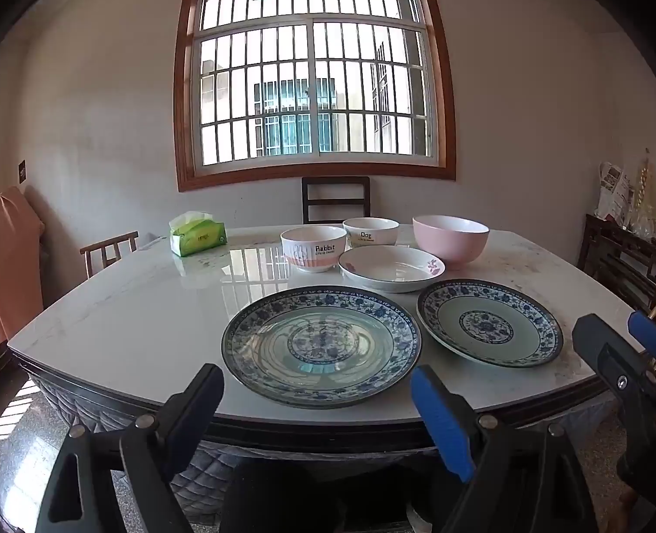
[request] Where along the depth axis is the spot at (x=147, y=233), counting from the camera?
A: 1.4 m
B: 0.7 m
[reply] A
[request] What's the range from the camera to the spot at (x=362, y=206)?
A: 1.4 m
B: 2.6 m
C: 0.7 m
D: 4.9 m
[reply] A
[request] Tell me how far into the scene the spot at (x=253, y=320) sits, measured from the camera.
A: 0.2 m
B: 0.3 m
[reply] B
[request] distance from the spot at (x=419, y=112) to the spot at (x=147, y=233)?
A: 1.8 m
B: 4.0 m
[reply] A
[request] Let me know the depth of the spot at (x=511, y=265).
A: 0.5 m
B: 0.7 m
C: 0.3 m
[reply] A
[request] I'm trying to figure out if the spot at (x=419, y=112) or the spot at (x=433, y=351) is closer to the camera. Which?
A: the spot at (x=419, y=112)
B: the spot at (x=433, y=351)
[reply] B
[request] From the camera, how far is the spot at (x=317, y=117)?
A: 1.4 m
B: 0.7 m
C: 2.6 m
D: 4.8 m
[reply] A
